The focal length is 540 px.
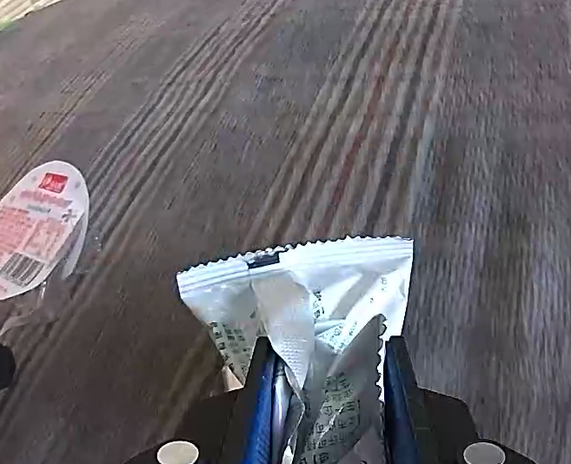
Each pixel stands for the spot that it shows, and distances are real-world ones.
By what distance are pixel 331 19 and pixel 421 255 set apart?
19.5 centimetres

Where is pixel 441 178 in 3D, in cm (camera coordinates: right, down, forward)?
(5.8, -2.0, 19.3)

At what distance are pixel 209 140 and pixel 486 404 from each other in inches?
7.18

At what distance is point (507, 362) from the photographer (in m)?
0.138

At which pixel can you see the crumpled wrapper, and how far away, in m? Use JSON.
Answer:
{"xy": [317, 341], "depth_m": 0.122}

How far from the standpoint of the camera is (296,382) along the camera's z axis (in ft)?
0.394

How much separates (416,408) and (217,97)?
232 mm

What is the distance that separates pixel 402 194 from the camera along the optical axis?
0.636 feet

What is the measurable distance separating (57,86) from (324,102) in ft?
0.834

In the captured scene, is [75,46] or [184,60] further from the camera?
[75,46]

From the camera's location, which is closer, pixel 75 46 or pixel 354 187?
pixel 354 187

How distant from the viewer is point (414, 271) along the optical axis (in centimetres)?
17.0

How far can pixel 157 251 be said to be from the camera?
8.58 inches

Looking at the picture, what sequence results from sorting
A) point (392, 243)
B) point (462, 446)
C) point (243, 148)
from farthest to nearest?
point (243, 148)
point (392, 243)
point (462, 446)

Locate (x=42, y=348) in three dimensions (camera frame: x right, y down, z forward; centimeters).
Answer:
(-10.2, 4.8, 20.3)

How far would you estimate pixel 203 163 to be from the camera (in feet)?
0.814

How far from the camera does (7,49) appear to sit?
0.558m

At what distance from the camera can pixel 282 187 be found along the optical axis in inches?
8.59
